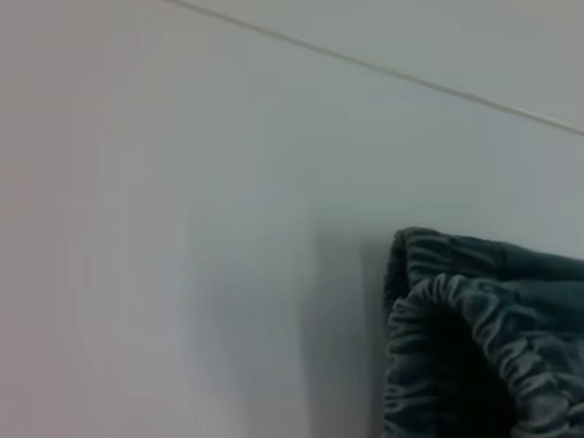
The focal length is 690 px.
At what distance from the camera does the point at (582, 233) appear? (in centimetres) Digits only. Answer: 33.2
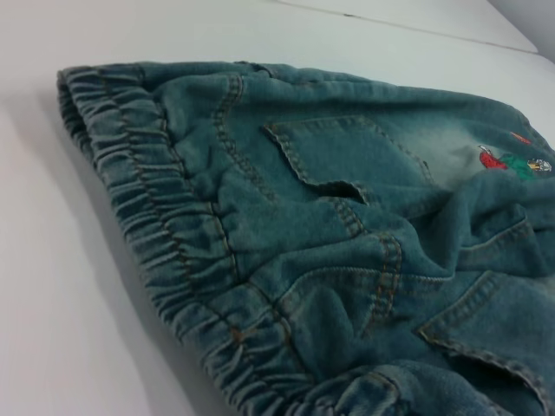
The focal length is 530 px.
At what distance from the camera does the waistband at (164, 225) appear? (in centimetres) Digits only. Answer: 25.4
